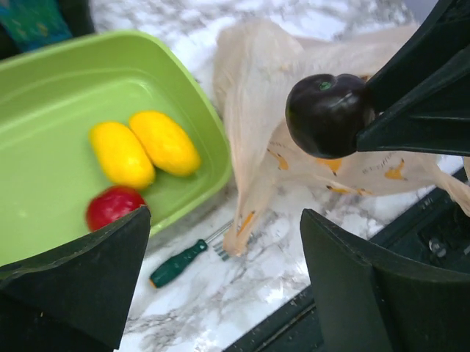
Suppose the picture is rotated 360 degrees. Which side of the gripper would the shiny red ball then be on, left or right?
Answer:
Left
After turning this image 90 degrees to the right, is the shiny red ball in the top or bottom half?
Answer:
Top
